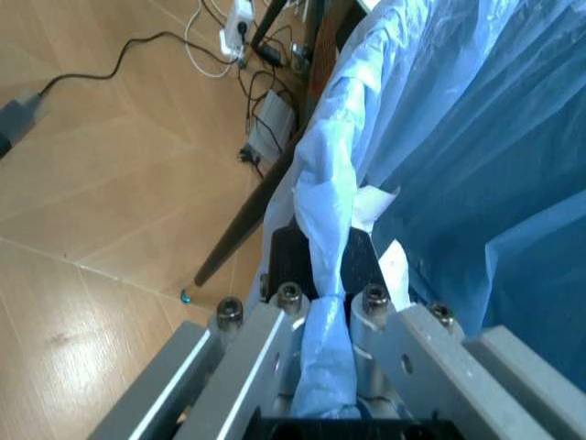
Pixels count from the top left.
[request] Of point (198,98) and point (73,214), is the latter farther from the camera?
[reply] nope
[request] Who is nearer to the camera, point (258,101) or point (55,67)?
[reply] point (55,67)
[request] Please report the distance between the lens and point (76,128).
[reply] 83 centimeters
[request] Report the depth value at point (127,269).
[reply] 79 centimeters
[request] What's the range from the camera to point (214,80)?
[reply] 113 centimeters
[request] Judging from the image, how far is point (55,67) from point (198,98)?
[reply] 41 centimeters
